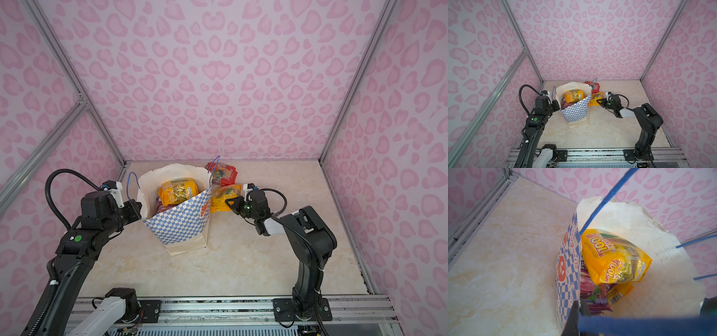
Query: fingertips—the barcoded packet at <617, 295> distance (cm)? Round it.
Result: 23
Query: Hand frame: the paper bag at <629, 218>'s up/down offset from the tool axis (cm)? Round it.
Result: 5 up
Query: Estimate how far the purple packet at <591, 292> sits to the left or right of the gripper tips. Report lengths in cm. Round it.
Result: 3 to the right
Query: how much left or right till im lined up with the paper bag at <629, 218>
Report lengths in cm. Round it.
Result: 12 to the right
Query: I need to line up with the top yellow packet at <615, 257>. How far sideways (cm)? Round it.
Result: 7 to the right
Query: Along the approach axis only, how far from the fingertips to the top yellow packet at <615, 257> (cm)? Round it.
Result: 9
